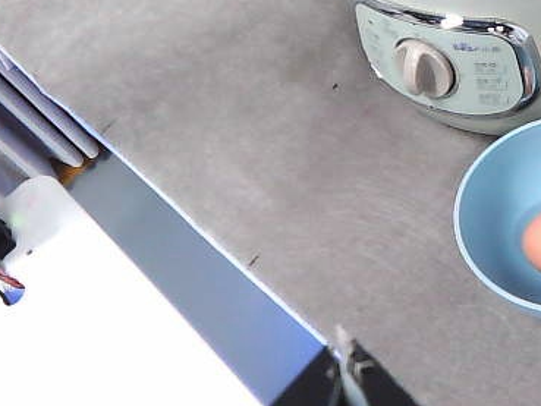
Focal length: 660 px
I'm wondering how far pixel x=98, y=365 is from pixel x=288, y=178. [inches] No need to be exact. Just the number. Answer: 7
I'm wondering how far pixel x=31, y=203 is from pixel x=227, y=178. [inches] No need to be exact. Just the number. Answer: 7
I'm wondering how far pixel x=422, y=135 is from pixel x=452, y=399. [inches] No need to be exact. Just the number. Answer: 7
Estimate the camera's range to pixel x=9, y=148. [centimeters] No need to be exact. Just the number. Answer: 168
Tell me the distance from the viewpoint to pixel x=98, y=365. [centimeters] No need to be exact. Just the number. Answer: 47
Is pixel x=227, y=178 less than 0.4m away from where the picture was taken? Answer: Nope
